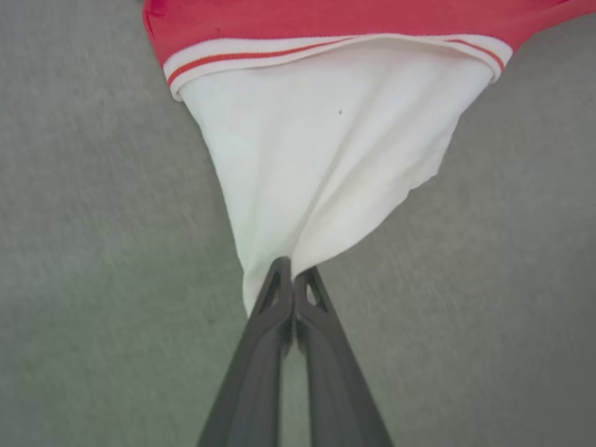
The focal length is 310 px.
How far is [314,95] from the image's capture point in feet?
0.489

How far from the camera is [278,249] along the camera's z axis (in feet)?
0.428

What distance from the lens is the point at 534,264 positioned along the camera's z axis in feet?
0.519

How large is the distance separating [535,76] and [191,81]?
196mm

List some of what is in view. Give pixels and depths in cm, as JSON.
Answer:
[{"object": "bunched white sleeve", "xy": [330, 143], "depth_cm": 14.3}]

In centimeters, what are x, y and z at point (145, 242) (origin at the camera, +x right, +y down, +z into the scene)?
(-7.5, 0.9, 14.8)

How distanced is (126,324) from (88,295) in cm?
2.3

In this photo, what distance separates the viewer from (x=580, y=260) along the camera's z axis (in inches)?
6.30

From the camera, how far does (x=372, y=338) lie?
150 mm

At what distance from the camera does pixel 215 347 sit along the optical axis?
145 mm

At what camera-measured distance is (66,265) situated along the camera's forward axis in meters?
0.145

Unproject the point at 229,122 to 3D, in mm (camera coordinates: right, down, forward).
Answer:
(-33, -49, 145)

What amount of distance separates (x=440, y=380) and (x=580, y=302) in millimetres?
89

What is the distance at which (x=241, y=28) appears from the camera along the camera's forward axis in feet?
0.490

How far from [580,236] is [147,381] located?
0.236 meters
